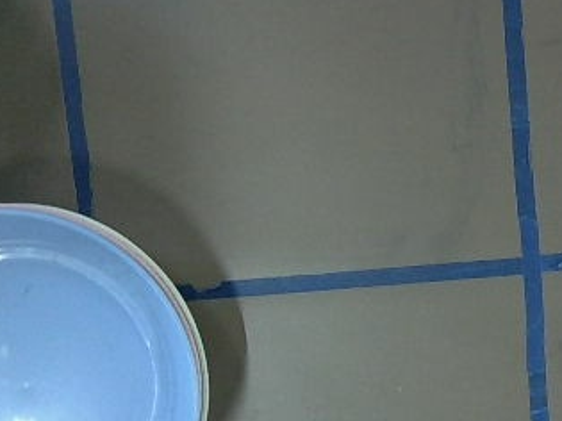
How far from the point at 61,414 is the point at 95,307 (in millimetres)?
68

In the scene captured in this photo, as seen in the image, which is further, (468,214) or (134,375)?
(134,375)

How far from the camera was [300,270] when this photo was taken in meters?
0.469

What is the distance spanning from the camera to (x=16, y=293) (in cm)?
49.0

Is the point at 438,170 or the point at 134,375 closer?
the point at 438,170

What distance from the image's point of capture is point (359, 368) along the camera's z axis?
467 mm

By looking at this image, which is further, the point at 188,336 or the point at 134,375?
the point at 134,375

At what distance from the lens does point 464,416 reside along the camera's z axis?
45.9cm

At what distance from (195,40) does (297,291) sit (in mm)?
150

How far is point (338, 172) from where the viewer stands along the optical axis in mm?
461

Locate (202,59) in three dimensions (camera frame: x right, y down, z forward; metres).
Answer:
(-0.042, -0.083, 0.469)

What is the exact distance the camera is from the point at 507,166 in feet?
1.459

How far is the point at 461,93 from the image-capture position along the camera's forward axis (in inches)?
17.57

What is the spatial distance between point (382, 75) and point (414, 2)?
0.043 metres

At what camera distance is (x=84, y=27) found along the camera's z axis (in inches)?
18.83

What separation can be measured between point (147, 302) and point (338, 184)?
0.123m

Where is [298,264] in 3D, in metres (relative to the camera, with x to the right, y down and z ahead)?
(0.010, 0.031, 0.469)

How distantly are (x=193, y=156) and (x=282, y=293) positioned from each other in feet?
0.301

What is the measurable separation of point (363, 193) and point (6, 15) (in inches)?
8.65

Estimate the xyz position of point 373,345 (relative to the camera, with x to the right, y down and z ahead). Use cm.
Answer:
(5.2, 7.7, 46.5)

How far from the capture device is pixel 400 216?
45.7 centimetres
